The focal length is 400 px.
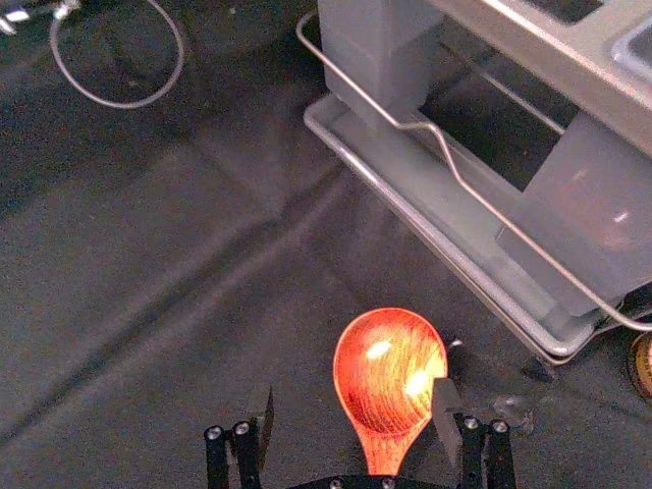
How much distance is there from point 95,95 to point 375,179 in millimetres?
243

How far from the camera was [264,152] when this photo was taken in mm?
299

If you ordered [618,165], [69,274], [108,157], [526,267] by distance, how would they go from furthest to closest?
1. [108,157]
2. [69,274]
3. [526,267]
4. [618,165]

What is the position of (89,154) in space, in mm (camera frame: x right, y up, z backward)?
(-180, 70, -304)

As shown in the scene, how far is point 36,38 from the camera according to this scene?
0.36 meters

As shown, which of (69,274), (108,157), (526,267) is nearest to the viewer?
(526,267)

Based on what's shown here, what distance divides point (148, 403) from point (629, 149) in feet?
0.85

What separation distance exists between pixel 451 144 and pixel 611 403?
0.612 feet

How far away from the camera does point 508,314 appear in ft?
0.76

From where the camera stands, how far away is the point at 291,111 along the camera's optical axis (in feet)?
1.04

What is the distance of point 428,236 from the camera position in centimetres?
25.8

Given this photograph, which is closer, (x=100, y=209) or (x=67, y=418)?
(x=67, y=418)

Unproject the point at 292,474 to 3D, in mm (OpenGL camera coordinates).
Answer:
(-18, -125, -217)

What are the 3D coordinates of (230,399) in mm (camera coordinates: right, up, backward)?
(-55, -89, -231)

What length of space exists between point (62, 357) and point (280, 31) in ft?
1.01

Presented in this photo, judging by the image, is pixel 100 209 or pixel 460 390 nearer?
pixel 460 390

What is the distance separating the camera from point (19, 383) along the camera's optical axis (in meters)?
0.24

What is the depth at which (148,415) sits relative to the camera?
229 millimetres

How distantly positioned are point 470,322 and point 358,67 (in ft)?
0.55

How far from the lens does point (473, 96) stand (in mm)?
319

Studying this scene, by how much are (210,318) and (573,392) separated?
0.22 metres

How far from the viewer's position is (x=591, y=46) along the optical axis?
0.375ft

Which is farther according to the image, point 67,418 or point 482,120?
point 482,120
